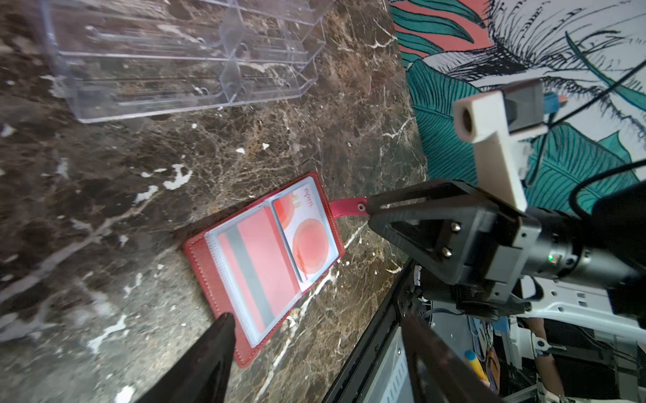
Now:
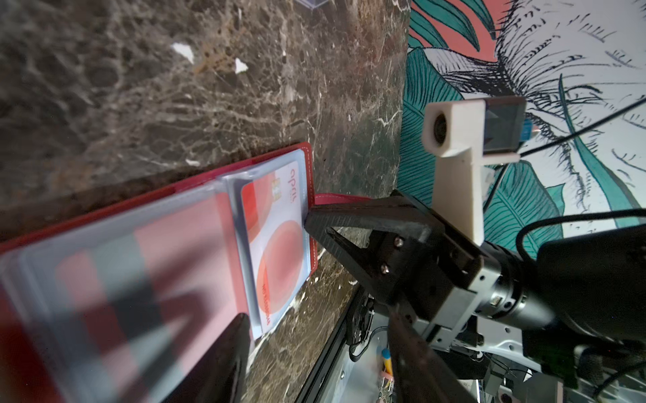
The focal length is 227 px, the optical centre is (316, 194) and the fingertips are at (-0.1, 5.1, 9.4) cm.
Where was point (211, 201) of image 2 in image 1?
[263, 211]
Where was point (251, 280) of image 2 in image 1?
[289, 251]
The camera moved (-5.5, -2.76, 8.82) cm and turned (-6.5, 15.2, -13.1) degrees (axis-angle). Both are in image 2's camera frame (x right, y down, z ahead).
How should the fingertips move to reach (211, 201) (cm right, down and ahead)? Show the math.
Same point in image 1: (263, 211)
Lens distortion: small
Without the rotation = (263, 211) rotated by (6.5, -15.2, 13.1) degrees = (194, 165)
Shift in y = 165 - 201 = -36 px
Pixels from centre = 165 - 194 = -29 px
Depth = (focal length * move down - pixels from centre * move ahead) / shift = (227 * (-2.76) - (-29) * 8.82) / (-36) = (-626.52 - (-255.78)) / (-36) = -370.74 / (-36) = 10.3 cm
Right of the camera = (x - centre x) * depth / focal length = (211 - 316) * 10.3 / 227 = -4.8 cm
Down from the camera = (y - centre y) * depth / focal length = (201 - 194) * 10.3 / 227 = 0.3 cm
From the fingertips = (right, down, depth) - fingertips = (-4.8, 0.3, 10.3) - (-0.1, 5.1, 9.4) = (-4.7, -4.8, 0.9) cm
If I closed now, would that point be between the fingertips? no
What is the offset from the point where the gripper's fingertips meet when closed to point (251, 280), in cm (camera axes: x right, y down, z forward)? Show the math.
Same point in image 1: (289, 251)
Lens distortion: small
Without the rotation = (289, 251) rotated by (6.5, -15.2, 13.1) degrees = (216, 213)
Shift in y = 213 - 280 = -67 px
Pixels from centre = 213 - 194 = 19 px
Depth = (focal length * move down - pixels from centre * move ahead) / shift = (227 * (-2.76) - 19 * 8.82) / (-67) = (-626.52 - 167.58) / (-67) = -794.1 / (-67) = 11.9 cm
Right of the camera ≈ -3.4 cm
Down from the camera ≈ 4.2 cm
From the fingertips = (right, down, depth) - fingertips = (-3.4, 4.2, 11.9) - (-0.1, 5.1, 9.4) = (-3.3, -0.9, 2.5) cm
If I closed now, would that point be between the fingertips? no
